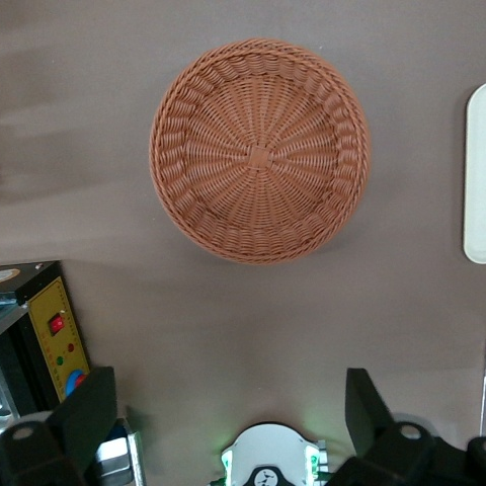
1. How should I move — left/right, up/down — so the gripper aims at the basket @ (258, 152)?
8 mm right, 121 mm up
2. What advance is still needed to bring the fingertips level with the basket @ (258, 152)?
423 mm
